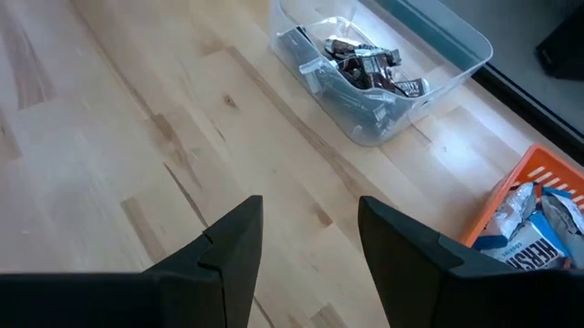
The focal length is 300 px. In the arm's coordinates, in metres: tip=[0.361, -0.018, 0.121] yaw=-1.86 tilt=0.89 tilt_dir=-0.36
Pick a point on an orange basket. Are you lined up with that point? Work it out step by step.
Orange basket: at (542, 169)
Where the gripper would land if lowered vertically: (288, 274)
Gap right in the image ~ 0.214 m
Gap up in the image ~ 0.083 m
Image right, in the arm's axes = (cos(yaw), sin(yaw)) = (cos(-1.86), sin(-1.86)) = (-0.285, -0.958)
Image up, in the arm's axes = (-sin(yaw), cos(yaw)) = (0.958, -0.285)
Move = gap right * image right + gap up * image up = 0.214 * (-0.285, -0.958) + 0.083 * (0.958, -0.285) = (0.019, -0.229) m
Goal = tip + move = (0.361, -0.018) + (0.019, -0.229) = (0.380, -0.247) m
Length of the move = sqrt(0.019**2 + (-0.229)**2) = 0.230 m
Lined up (within 0.02 m)? 0.230 >= 0.02, so no
